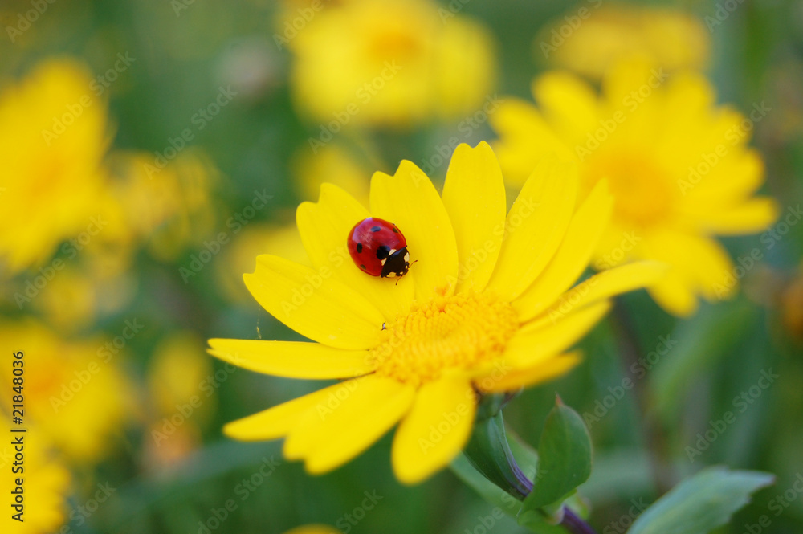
Estimate how far from the lens the yellow daisy flower near <431, 309> is. (Unit: inches)
Answer: approx. 4.0 inches
Before I go further, how long is the flower center disc near <444, 337>? (Unit: inches)
Answer: approx. 0.5 inches
What length does the yellow daisy flower near <431, 309> have? (Unit: inches)
Answer: approx. 1.6 inches
